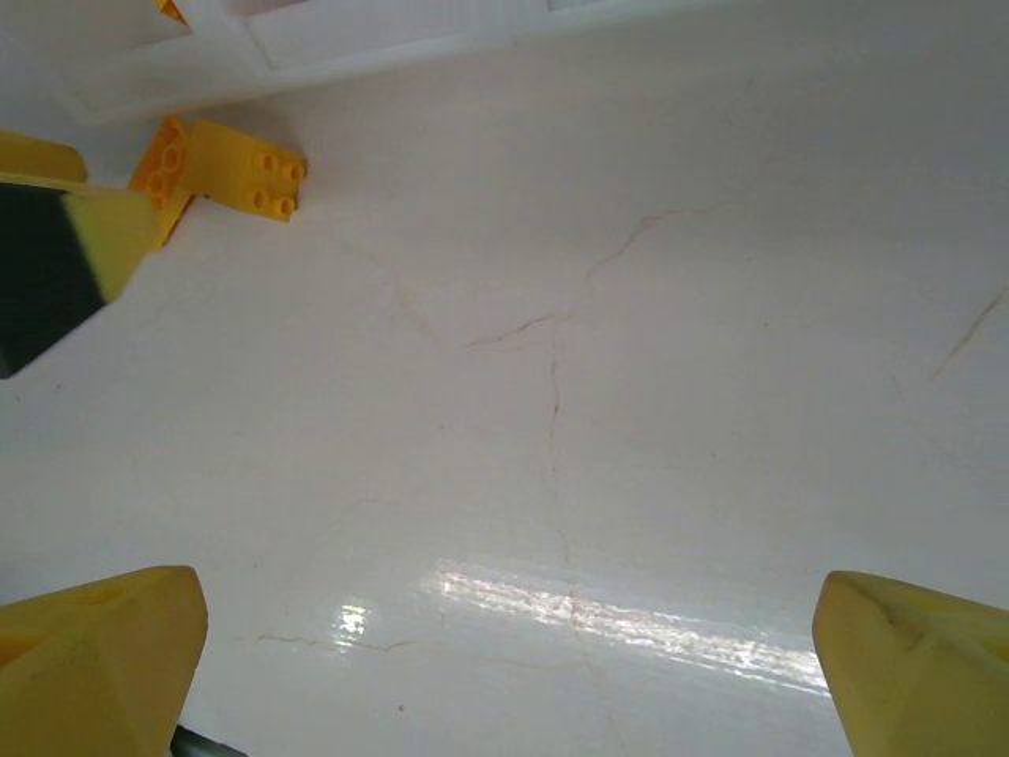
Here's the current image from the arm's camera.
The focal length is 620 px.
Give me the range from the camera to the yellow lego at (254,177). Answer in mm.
Close to 270 millimeters.

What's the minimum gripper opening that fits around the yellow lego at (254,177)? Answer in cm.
It measures about 3.0 centimeters.

